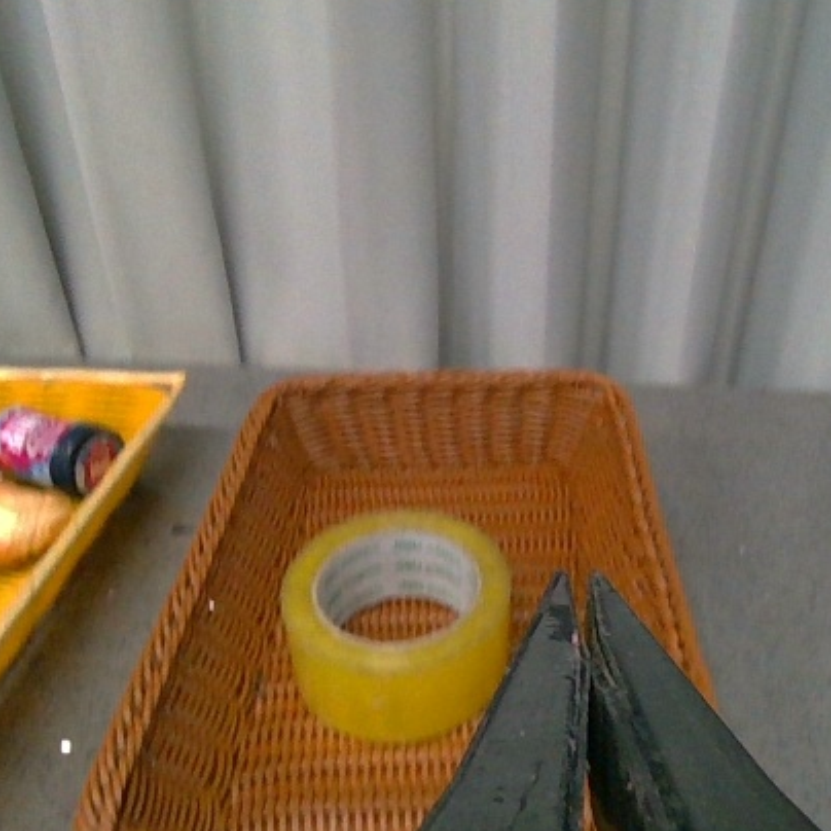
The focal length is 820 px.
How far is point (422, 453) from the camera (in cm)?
56.6
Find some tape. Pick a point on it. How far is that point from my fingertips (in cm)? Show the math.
Where the fingertips would meet: pixel (553, 590), depth ≈ 10.0 cm
Tape: pixel (379, 690), depth ≈ 35.5 cm
Ahead = object depth - fingertip depth = 35.5 - 10.0 = 25.5 cm
Right of the fingertips ≈ -5.5 cm
Down from the fingertips ≈ 10.1 cm
Straight-line distance = sqrt(ahead^2 + right^2 + down^2) = sqrt(25.5^2 + (-5.5)^2 + 10.1^2) = 28.0 cm
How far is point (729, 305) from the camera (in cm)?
68.9
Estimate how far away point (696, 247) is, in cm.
63.3
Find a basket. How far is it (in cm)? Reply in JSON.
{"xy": [221, 786], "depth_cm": 35.7}
